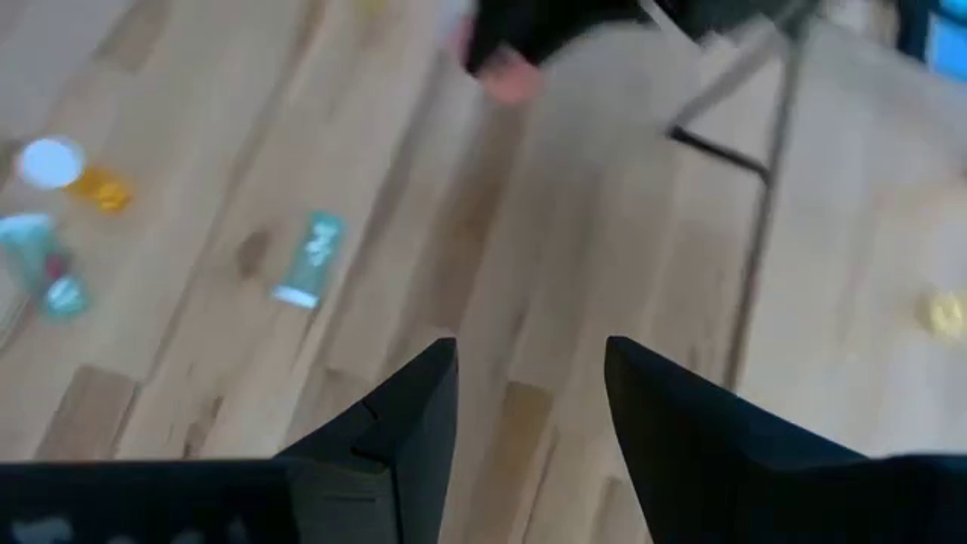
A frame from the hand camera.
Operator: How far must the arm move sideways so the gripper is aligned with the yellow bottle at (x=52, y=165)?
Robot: 0.250 meters to the left.
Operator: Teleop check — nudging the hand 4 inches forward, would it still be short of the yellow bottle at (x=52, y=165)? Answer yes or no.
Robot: Yes.
